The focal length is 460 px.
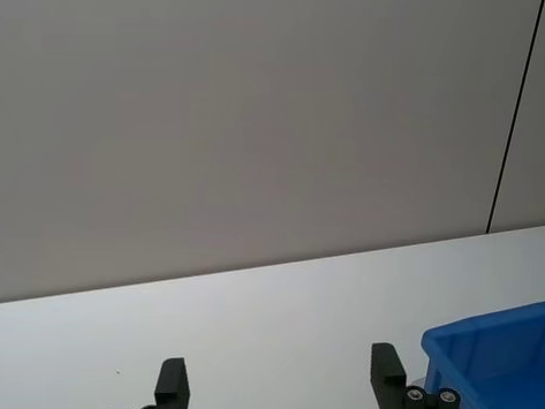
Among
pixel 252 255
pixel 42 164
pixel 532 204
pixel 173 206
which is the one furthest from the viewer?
pixel 532 204

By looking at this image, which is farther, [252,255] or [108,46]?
[252,255]

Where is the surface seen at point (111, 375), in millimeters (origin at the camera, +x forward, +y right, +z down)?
(417, -151, 159)

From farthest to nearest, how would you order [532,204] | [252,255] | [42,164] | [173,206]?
[532,204]
[252,255]
[173,206]
[42,164]

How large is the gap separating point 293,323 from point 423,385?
14.1 cm

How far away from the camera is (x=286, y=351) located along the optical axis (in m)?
0.448

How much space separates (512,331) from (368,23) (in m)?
0.328

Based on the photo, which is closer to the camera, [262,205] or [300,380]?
[300,380]

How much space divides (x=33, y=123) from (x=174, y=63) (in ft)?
0.494

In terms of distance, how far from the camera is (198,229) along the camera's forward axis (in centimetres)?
54.1

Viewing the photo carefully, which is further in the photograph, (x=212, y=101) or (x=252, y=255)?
(x=252, y=255)

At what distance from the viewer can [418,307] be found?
506 mm

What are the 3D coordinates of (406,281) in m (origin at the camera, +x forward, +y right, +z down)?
(0.545, 0.160, 0.093)

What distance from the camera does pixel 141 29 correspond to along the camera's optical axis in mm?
428

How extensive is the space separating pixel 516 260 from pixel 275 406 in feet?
1.244

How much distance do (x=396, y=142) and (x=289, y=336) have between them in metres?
0.263

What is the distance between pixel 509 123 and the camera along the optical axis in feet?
1.892

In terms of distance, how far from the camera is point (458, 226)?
2.081 ft

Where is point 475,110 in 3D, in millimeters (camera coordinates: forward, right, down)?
(556, 246, -115)

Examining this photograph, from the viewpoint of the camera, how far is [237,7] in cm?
44.0

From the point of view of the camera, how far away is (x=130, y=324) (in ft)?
1.554

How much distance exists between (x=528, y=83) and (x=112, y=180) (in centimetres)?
50.3

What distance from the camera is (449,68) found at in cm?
52.3
